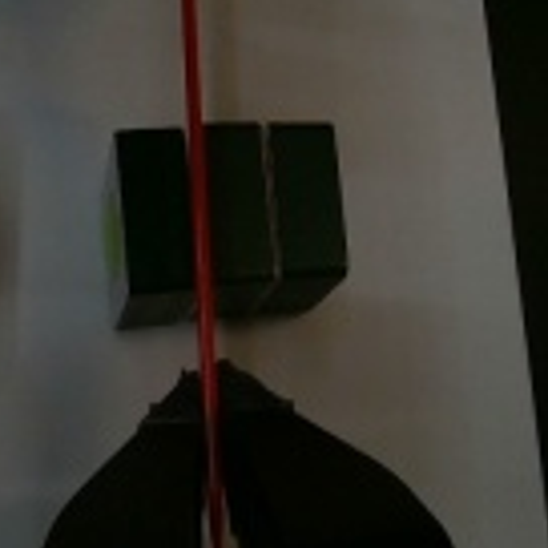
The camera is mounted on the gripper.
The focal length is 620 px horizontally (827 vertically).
Weighing pixel [513, 2] against pixel [58, 231] for camera distance, the nearer is pixel [58, 231].
The camera depth at pixel [171, 368] is 7 in.
The camera is separated from pixel [110, 320] by 7 in.
The camera is separated from pixel [247, 159] by 6 in.
